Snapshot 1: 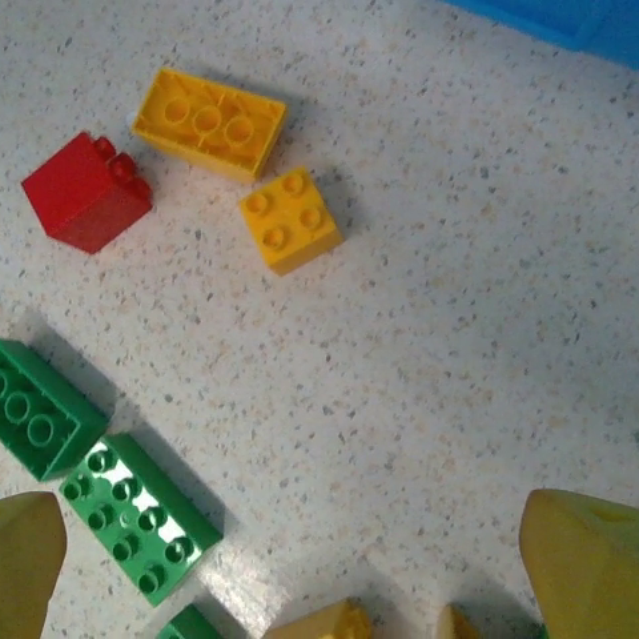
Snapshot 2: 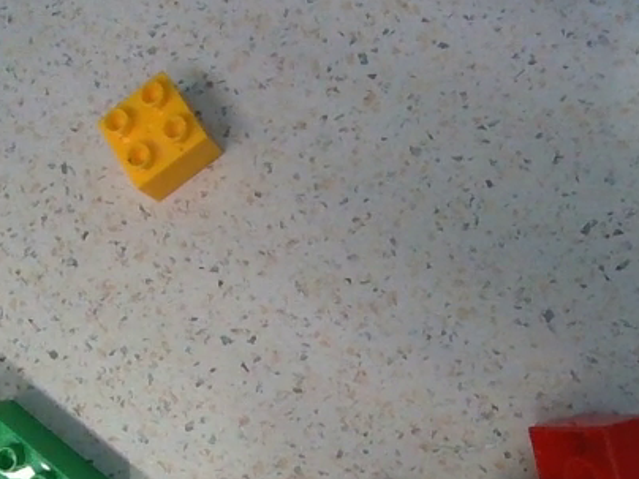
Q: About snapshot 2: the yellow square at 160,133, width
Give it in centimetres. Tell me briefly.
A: Edge to edge, the yellow square at 160,133 spans 3.1 cm.
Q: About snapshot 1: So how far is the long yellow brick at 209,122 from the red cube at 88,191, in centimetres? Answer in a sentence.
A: Going straight from the long yellow brick at 209,122 to the red cube at 88,191 covers 5.9 cm.
